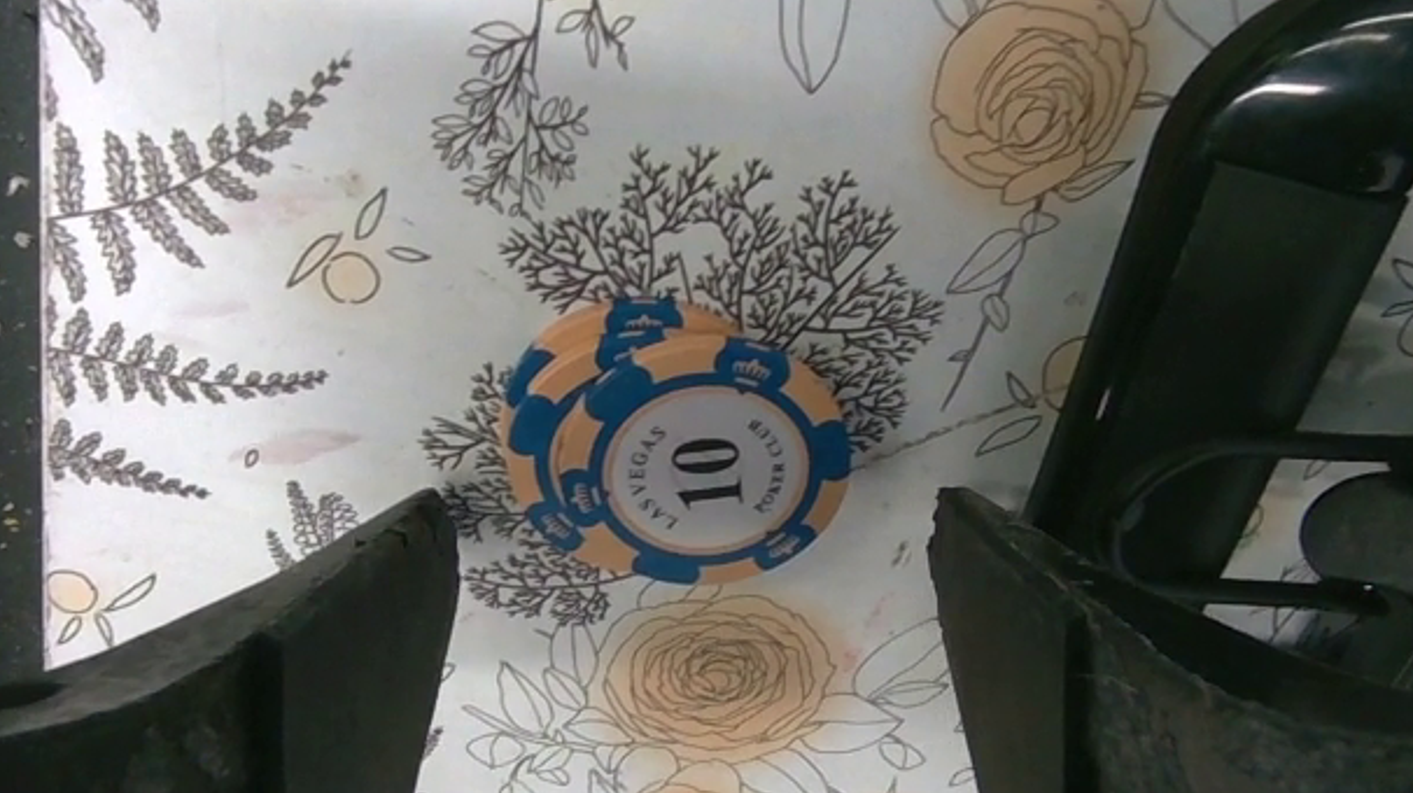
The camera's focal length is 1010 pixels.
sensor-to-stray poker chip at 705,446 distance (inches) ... 5
